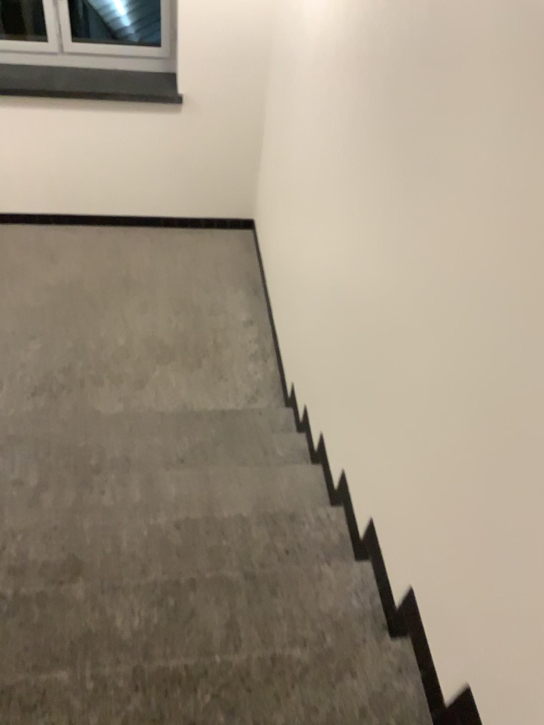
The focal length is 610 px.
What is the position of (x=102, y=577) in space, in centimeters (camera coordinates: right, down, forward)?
(-53, 70, 190)

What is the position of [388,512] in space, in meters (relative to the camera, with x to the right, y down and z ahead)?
(0.36, 0.48, 1.86)

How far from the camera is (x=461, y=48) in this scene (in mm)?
1343

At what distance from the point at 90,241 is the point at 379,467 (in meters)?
3.15

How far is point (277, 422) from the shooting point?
309cm

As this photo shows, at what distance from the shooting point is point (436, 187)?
1.48 metres

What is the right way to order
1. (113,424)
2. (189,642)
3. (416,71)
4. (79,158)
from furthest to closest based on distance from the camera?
(79,158), (113,424), (189,642), (416,71)

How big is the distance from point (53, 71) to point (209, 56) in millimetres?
1006

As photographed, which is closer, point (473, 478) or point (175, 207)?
point (473, 478)

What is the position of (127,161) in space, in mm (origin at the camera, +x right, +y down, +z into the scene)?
(-989, -1334, 4207)

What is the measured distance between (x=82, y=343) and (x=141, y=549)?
1.86 meters

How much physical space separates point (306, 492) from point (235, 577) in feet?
2.04

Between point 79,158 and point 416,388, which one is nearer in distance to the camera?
point 416,388

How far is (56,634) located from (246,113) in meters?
3.42

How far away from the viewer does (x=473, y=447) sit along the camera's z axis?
1.30 metres

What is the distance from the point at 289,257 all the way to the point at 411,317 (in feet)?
5.74

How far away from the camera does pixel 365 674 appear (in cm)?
158

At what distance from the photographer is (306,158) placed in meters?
2.88

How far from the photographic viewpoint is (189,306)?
3977 millimetres

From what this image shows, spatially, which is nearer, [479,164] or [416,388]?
[479,164]

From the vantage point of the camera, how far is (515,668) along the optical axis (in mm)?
1154

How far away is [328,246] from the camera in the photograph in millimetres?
2480

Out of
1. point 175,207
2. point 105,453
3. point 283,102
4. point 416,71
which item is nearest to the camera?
point 416,71
